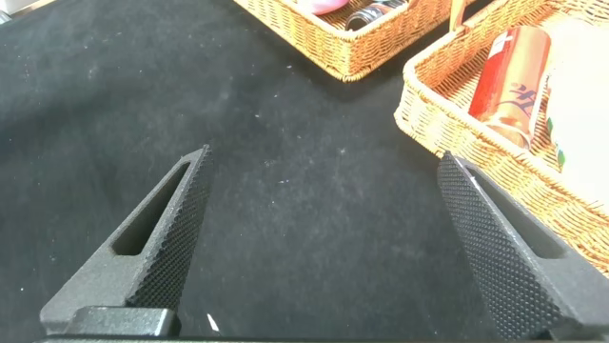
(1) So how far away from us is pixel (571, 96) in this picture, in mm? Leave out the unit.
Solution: 286
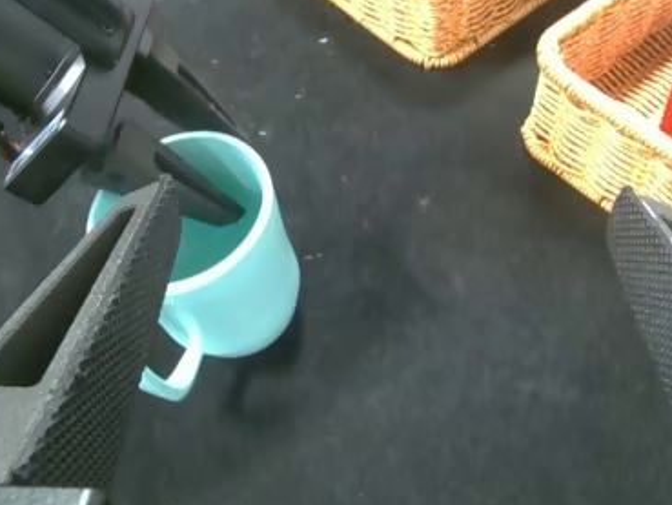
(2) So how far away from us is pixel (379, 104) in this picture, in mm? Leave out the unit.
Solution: 382
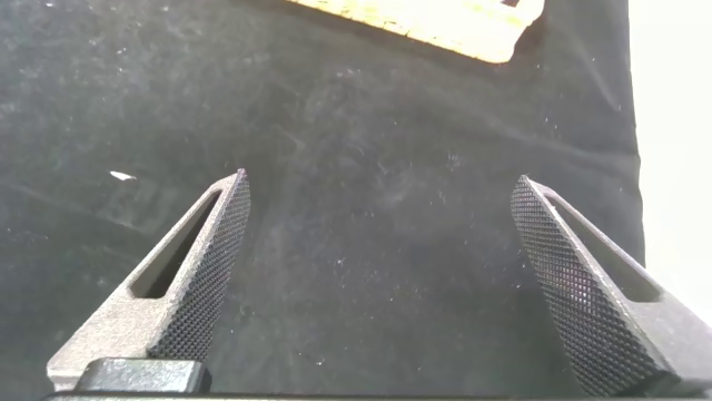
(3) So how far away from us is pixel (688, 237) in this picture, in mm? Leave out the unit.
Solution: 343
